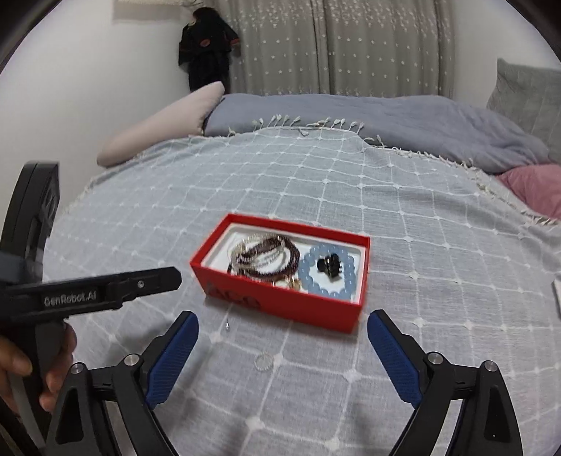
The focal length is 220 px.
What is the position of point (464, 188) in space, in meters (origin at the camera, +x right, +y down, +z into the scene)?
(0.427, -0.107, 0.388)

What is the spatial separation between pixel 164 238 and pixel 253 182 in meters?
0.212

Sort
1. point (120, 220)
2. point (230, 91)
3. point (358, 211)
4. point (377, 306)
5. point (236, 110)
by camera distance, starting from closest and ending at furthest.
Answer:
point (377, 306), point (358, 211), point (120, 220), point (236, 110), point (230, 91)

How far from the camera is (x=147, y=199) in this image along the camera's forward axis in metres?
0.475

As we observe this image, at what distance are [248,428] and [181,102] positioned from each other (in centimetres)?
113.2

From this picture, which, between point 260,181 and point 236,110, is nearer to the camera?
point 260,181

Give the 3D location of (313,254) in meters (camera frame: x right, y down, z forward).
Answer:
(0.035, 0.028, 0.238)

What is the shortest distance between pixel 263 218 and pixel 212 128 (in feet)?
2.332

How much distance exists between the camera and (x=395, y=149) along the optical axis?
1.924 feet

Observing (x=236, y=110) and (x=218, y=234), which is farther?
(x=236, y=110)

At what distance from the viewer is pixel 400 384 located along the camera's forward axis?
0.064 m

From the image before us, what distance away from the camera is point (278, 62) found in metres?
1.786

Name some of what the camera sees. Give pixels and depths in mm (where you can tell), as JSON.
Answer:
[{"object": "red box", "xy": [283, 307], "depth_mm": 211}, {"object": "light blue bead bracelet", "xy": [326, 275]}, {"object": "cream pillow", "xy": [163, 129], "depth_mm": 774}, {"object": "tiny stud", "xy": [228, 326], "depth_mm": 223}, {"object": "grey-blue blanket", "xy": [391, 118], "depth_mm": 755}, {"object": "small silver ring", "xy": [263, 362]}]

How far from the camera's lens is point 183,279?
0.918 feet

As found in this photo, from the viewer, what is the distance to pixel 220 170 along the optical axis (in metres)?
0.537

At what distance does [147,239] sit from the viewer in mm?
354

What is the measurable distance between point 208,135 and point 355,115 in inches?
22.14

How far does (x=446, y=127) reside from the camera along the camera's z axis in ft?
2.292
